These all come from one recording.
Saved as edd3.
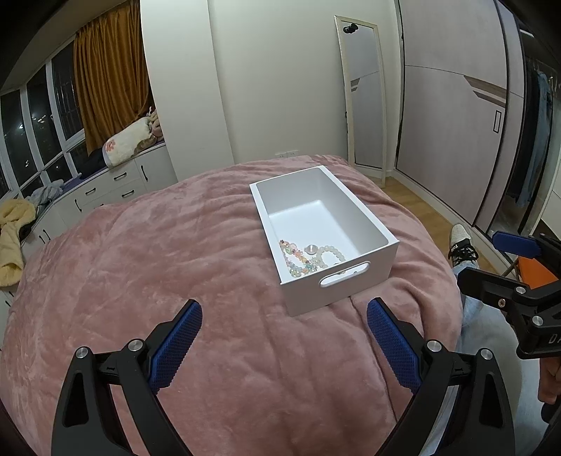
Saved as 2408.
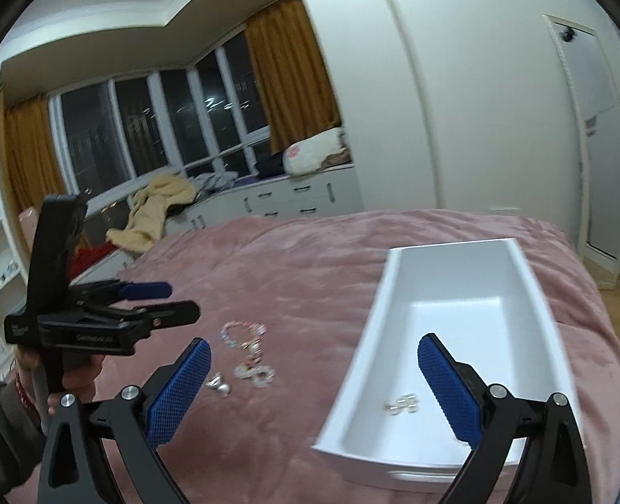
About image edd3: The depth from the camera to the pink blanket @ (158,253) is 0.477 m.
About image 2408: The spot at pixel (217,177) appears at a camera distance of 2.184 m.
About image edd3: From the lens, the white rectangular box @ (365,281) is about 0.327 m away.
